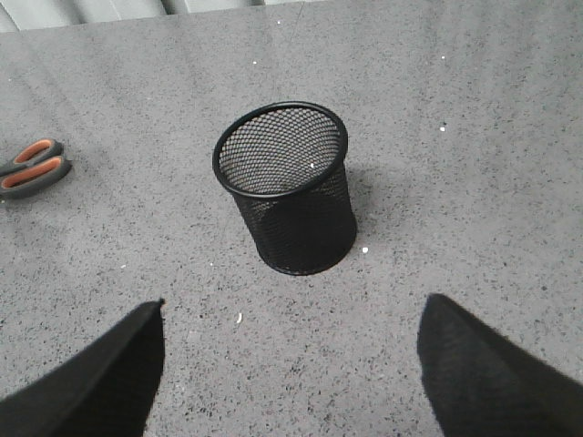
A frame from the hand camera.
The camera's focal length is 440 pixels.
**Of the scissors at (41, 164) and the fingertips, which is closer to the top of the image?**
the scissors at (41, 164)

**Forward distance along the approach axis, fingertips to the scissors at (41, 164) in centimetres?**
36.1

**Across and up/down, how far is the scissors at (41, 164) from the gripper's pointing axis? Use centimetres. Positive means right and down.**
[-26.0, 5.0]

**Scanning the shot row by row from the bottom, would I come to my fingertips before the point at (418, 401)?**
no

